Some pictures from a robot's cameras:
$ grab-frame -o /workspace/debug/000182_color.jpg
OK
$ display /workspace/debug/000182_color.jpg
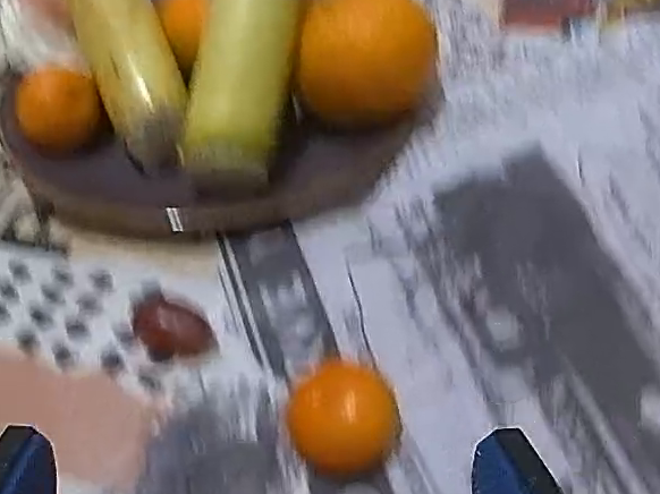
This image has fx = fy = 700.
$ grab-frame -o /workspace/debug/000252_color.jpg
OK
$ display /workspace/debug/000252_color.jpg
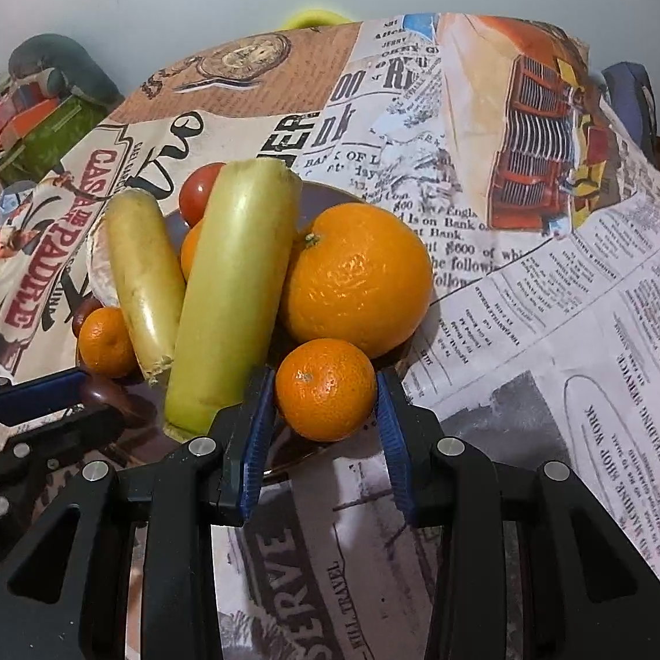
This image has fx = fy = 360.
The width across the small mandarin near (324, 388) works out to 0.031 meters.
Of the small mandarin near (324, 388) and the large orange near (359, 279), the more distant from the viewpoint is the large orange.
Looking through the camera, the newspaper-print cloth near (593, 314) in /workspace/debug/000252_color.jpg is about 0.135 meters away.
